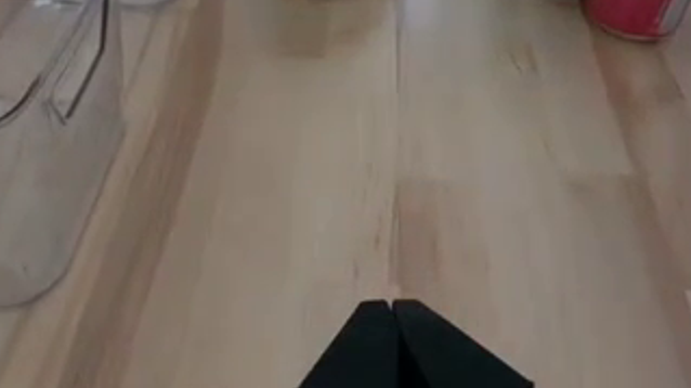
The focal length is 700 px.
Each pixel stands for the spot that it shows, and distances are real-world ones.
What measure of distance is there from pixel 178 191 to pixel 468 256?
15.1 centimetres

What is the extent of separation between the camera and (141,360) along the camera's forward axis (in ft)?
0.951

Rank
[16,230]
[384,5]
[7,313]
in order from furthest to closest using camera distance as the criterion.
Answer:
[384,5] > [16,230] > [7,313]

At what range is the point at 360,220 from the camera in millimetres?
359

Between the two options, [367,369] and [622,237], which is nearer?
[367,369]

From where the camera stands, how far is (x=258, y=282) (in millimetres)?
324

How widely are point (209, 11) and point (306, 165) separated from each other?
0.544 ft

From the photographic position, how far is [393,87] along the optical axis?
0.440m

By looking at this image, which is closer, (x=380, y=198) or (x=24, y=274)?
(x=24, y=274)

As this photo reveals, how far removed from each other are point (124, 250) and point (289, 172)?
0.097 meters

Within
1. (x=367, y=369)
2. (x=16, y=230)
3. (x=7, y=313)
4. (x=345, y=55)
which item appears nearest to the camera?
(x=367, y=369)

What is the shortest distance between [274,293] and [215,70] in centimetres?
17.6

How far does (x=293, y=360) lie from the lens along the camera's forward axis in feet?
0.975

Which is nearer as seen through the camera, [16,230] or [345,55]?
[16,230]

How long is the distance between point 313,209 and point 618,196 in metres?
0.168

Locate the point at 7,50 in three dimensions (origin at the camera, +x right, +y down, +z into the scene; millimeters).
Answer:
(-212, -90, 433)

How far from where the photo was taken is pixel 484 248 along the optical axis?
0.352 m

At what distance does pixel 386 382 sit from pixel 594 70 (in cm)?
44.0

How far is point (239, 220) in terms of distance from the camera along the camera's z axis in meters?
0.351

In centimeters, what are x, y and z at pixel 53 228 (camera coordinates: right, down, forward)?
(-14.2, 1.7, 33.5)

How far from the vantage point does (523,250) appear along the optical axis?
1.163 feet

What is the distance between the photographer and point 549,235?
0.364 meters

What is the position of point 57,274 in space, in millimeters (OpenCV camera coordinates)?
(-133, 37, 316)
